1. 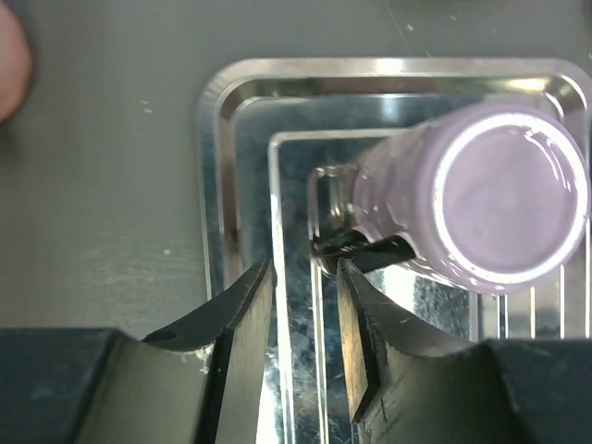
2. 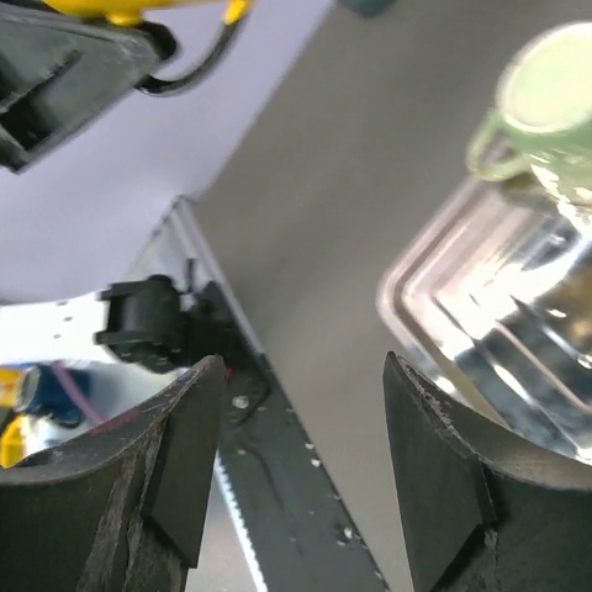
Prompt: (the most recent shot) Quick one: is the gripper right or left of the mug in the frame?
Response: left

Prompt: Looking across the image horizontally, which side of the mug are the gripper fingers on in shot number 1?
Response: left

